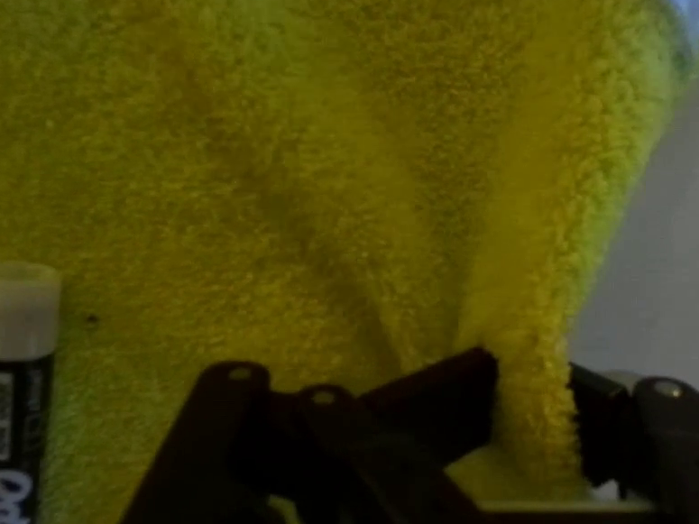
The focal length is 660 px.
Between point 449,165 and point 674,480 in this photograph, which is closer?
point 674,480

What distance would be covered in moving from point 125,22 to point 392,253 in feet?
0.268

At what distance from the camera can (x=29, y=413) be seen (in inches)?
6.24

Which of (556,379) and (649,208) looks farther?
(649,208)

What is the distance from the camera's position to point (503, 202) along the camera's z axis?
154 mm

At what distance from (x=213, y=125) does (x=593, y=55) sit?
3.39 inches

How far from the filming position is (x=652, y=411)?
0.371 ft

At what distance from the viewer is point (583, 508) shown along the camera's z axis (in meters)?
0.096

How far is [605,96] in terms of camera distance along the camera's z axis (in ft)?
0.456

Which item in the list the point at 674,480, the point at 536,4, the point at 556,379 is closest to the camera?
the point at 674,480

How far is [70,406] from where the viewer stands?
6.61 inches

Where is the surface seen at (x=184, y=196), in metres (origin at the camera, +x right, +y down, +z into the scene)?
(-0.040, -0.016, 0.160)

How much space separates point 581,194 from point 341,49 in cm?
6.5

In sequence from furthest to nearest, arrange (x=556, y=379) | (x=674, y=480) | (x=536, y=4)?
(x=536, y=4)
(x=556, y=379)
(x=674, y=480)

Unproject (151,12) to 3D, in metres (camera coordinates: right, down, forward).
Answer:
(-0.045, -0.057, 0.151)

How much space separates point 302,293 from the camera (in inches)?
6.52

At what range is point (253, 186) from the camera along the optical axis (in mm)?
160

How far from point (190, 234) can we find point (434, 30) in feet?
0.249

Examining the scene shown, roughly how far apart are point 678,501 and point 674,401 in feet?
0.115

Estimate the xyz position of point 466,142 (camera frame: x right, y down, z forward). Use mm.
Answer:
(28, -29, 158)

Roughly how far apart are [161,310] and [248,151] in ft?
0.147

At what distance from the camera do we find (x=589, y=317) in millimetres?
172

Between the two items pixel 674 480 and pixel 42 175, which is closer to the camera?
pixel 674 480
